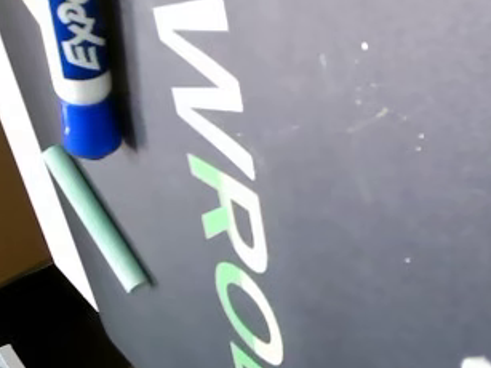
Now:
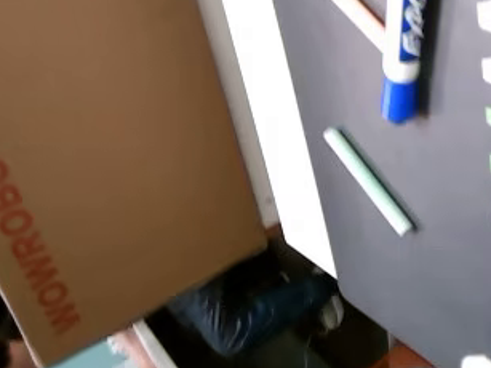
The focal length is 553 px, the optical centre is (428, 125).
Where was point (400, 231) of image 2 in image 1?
[128, 286]
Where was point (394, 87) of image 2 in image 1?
[72, 110]
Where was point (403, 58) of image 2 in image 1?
[71, 73]
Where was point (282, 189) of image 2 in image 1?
[37, 205]
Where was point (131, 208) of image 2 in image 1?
out of view
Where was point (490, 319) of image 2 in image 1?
out of view
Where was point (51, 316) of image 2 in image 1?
out of view
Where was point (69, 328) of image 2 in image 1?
out of view
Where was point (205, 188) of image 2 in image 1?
out of view
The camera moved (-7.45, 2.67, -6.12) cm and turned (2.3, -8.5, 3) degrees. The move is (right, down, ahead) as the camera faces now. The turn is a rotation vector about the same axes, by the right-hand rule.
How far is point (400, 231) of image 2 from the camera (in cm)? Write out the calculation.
Same point in image 1: (128, 286)
Lens distortion: small
With the camera's turn undone = (128, 286) rotated by (-2.3, 8.5, -3) degrees = (233, 312)
Disparity in x = 233 - 400 = -167 px
Pixels from centre = 233 - 428 = -195 px
Depth = (focal length * move right - pixels from centre * move ahead) / disparity = (553 * (-7.45) - (-195) * (-6.12)) / (-167) = (-4119.85 - 1193.4) / (-167) = -5313.25 / (-167) = 31.8 cm
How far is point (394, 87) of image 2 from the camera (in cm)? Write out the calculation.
Same point in image 1: (72, 110)
Lens distortion: small
With the camera's turn undone = (72, 110) rotated by (-2.3, 8.5, -3) degrees = (179, 148)
Disparity in x = 179 - 394 = -215 px
Pixels from centre = 179 - 428 = -249 px
Depth = (focal length * move right - pixels from centre * move ahead) / disparity = (553 * (-7.45) - (-249) * (-6.12)) / (-215) = (-4119.85 - 1523.88) / (-215) = -5643.73 / (-215) = 26.2 cm
